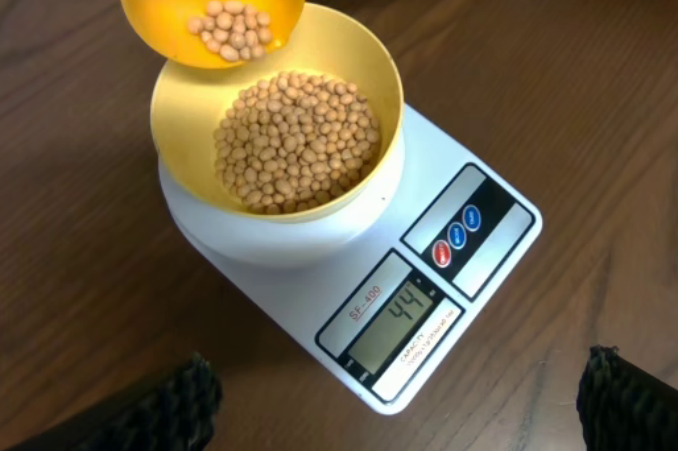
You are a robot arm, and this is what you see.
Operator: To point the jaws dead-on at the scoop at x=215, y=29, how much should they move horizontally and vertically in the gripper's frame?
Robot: 82 millimeters left; 69 millimeters up
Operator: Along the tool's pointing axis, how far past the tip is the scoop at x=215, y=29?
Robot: 135 millimeters
